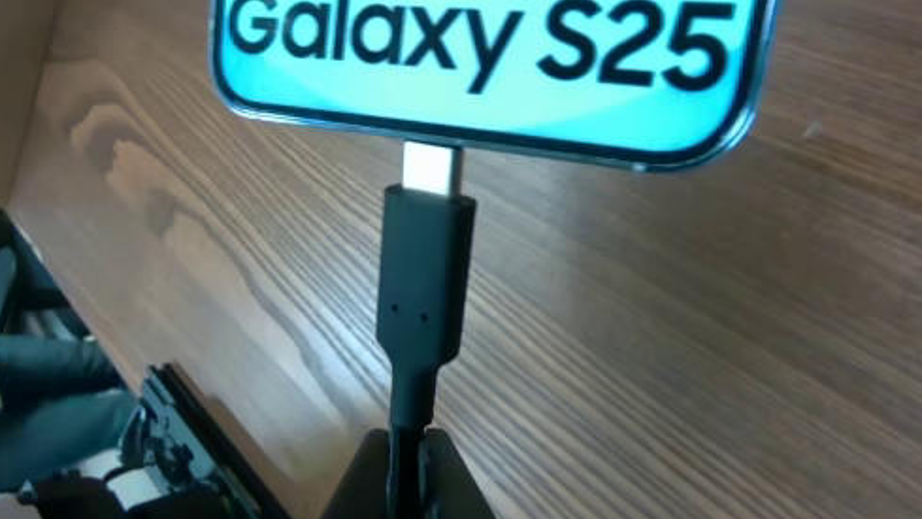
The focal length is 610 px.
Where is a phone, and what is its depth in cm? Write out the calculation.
Pixel: (493, 8)
Opposite edges: (212, 32), (772, 32)
Apparent size = 772 - 212 = 560 px
Real size: about 7.0 cm
Distance from the camera = focal length * real size / apparent size = 610 * 7.0 / 560 = 7.6 cm
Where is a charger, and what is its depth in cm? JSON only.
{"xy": [428, 280], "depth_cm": 8.6}
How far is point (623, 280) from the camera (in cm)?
29.7
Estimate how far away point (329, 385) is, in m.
0.413
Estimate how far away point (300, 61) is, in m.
0.082
